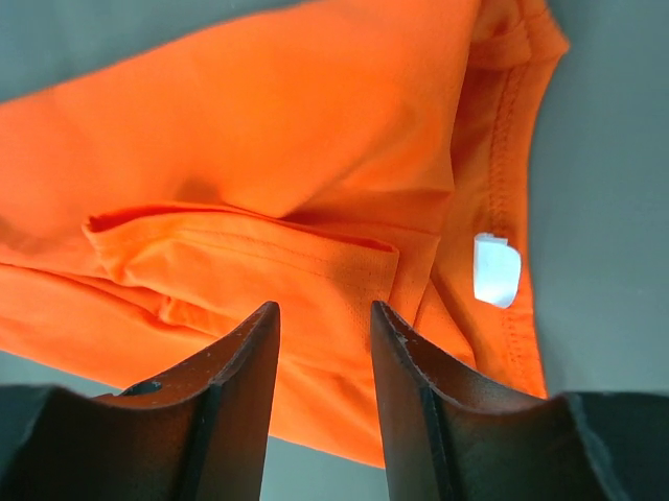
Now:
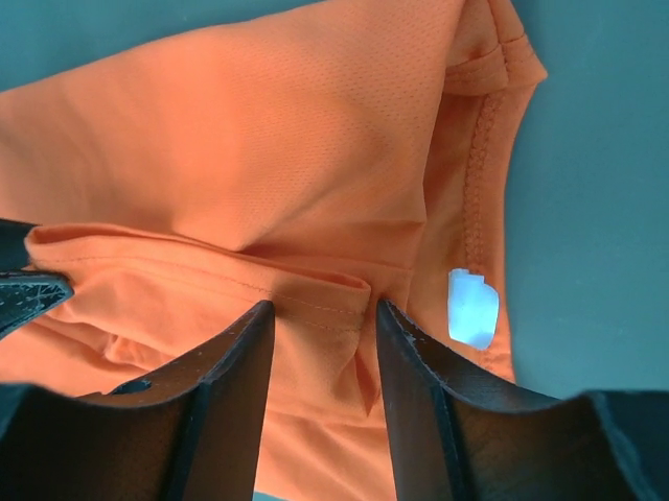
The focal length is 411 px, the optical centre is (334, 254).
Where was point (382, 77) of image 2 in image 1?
[412, 55]
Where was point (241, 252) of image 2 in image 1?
[284, 218]
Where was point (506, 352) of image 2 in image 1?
[528, 312]
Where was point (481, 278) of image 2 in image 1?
[504, 241]
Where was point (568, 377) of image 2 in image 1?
[587, 335]
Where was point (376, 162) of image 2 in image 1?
[407, 133]
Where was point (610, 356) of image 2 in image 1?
[629, 315]
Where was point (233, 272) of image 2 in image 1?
[277, 237]
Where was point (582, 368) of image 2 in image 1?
[601, 327]
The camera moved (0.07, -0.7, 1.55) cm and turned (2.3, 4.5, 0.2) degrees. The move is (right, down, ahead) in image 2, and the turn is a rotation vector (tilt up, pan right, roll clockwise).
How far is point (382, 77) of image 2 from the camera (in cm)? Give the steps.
Match in image 1: (412, 55)
Lens distortion: small
With the camera's turn undone = (412, 55) rotated by (-2.3, -4.5, -0.2) degrees = (377, 77)
Shift in x = 377 - 382 = -5 px, too small to triangulate
Depth: about 10.9 cm
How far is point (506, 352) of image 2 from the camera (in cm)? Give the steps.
Match in image 1: (528, 312)
Lens distortion: small
With the camera's turn undone = (528, 312) rotated by (-2.3, -4.5, -0.2) degrees = (491, 326)
Shift in y = 326 - 352 = -26 px
Pixels from centre = 326 - 254 = 72 px
Depth = (focal length * move down - pixels from centre * move ahead) / shift = (411 * (-0.7) - 72 * 1.55) / (-26) = (-287.7 - 111.6) / (-26) = -399.3 / (-26) = 15.4 cm
